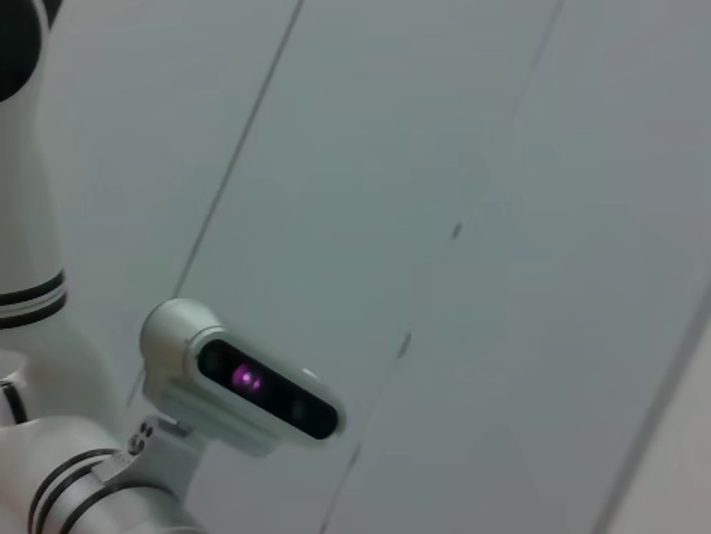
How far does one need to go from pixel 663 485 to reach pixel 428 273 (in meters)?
0.402

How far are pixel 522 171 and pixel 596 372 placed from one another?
0.291 metres

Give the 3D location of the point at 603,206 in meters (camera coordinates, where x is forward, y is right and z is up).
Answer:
(1.229, 0.330, 0.081)

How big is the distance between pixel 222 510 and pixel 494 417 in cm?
43.7

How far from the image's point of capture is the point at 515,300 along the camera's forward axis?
4.116 feet

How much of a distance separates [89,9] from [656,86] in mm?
802

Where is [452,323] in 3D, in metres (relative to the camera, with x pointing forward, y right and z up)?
(1.269, 0.135, -0.079)

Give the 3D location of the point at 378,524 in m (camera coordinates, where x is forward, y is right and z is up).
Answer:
(1.318, 0.034, -0.375)

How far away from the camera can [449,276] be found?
4.143 ft

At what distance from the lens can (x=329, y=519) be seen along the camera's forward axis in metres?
1.341

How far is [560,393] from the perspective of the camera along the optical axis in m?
1.258

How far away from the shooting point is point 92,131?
134.3cm

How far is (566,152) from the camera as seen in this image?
1229 mm

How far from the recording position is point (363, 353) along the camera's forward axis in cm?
129.6

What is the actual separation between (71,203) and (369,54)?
49.6 centimetres

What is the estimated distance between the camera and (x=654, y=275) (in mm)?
1227

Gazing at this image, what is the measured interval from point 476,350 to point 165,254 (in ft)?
1.552

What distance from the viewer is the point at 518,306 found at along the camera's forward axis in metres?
1.255
